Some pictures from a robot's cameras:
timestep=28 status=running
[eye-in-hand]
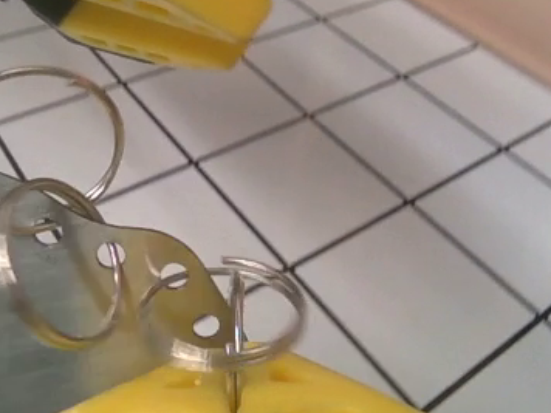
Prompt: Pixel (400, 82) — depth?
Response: 49.3 centimetres.

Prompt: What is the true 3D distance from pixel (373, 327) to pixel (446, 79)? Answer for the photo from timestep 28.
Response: 25.4 centimetres.

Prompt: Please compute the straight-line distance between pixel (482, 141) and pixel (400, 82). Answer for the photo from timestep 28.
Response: 8.2 centimetres.

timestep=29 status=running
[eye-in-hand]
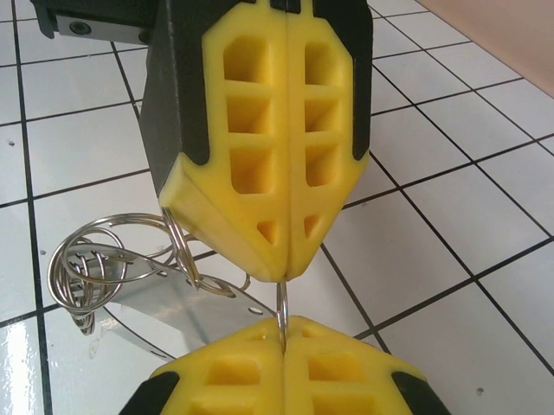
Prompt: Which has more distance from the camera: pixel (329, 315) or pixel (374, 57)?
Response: Pixel (374, 57).

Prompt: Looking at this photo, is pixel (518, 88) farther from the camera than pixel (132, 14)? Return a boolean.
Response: True

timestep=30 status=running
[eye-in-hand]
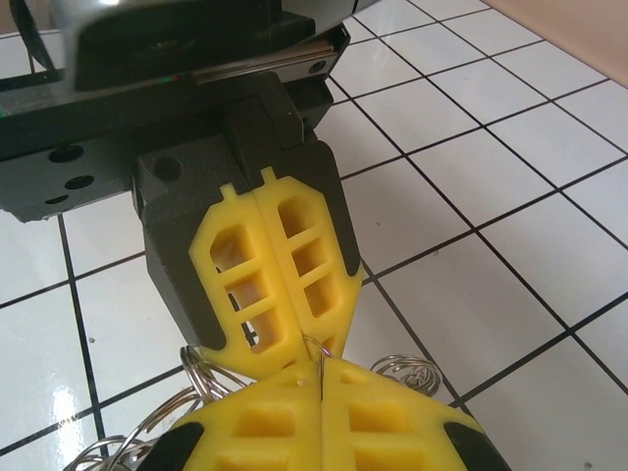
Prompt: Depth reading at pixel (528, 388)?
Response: 24.6 centimetres.

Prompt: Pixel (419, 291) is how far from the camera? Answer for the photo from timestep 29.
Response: 25.9 centimetres.

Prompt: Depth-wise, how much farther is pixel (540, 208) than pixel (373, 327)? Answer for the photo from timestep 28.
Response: 8.0 centimetres.

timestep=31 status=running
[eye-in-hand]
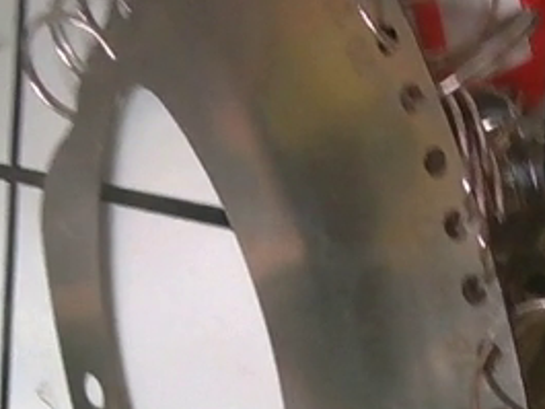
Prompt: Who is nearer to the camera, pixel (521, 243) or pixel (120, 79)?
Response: Pixel (521, 243).

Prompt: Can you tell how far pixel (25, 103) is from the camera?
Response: 20.1 centimetres.

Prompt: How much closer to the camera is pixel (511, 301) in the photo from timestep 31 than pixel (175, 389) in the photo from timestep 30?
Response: 13.0 centimetres.

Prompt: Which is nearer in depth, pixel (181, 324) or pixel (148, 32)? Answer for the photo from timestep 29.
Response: Pixel (148, 32).

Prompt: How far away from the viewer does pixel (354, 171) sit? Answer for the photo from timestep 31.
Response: 12.6 centimetres.

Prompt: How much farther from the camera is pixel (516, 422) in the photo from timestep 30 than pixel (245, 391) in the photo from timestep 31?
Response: 7.4 centimetres.

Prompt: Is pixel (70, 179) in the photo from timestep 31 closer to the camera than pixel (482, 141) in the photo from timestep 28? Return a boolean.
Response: True

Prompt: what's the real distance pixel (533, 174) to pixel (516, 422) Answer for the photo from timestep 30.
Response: 22.9 centimetres.

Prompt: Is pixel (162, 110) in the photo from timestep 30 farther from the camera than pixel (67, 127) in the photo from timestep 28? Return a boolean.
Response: False

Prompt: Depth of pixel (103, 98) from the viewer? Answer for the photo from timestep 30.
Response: 8.4 centimetres.

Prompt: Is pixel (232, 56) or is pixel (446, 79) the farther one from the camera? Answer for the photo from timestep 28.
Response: Pixel (446, 79).

